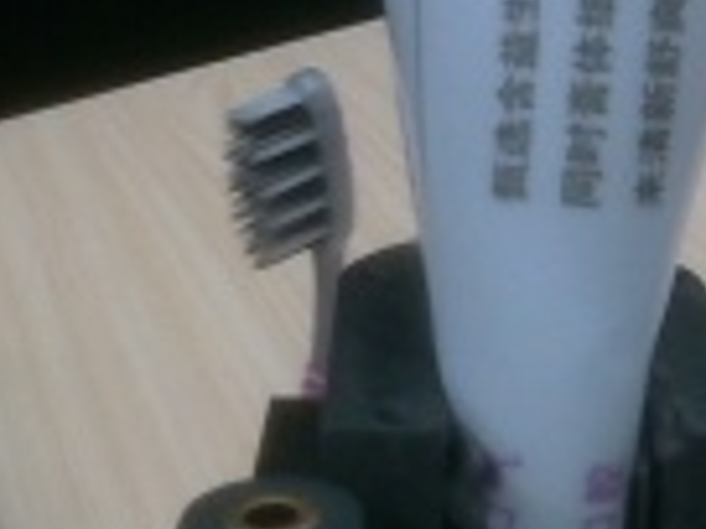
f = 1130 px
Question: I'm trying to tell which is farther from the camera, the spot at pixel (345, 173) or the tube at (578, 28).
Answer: The spot at pixel (345, 173)

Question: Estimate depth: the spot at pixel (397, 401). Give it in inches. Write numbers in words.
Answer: Three inches

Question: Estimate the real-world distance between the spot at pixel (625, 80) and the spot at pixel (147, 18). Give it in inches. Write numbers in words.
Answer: Thirty inches

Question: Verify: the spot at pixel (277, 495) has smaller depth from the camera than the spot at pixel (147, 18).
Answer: Yes

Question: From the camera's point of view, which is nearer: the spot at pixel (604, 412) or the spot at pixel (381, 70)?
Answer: The spot at pixel (604, 412)

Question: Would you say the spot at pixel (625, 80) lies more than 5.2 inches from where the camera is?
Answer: No

